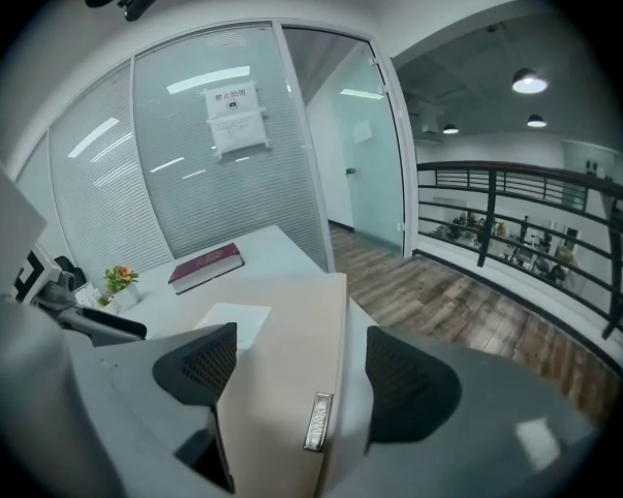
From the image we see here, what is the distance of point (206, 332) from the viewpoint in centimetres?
6.2

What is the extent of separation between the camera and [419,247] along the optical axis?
4.893 feet

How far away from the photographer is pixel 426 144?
3.581 m

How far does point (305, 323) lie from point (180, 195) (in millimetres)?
1081

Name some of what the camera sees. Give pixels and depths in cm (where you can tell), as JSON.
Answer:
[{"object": "folder", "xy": [285, 343], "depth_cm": 11.5}, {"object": "metal clasp", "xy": [317, 422]}]

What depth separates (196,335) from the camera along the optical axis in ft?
0.184

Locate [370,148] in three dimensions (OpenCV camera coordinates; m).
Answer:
(0.624, -1.053, 1.435)

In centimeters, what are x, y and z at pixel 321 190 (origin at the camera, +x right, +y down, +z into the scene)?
(7.2, -39.8, 103.0)

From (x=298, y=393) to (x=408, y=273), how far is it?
154.9 centimetres

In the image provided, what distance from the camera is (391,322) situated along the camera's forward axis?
924mm

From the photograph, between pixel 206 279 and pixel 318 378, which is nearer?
pixel 318 378

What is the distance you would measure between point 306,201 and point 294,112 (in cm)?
60.8

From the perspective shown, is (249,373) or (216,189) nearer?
(249,373)

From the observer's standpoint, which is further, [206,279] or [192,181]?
[192,181]

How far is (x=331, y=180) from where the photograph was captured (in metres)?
2.369

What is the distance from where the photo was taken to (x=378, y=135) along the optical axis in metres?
1.277

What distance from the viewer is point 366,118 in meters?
1.293

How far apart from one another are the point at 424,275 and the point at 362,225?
104.1cm
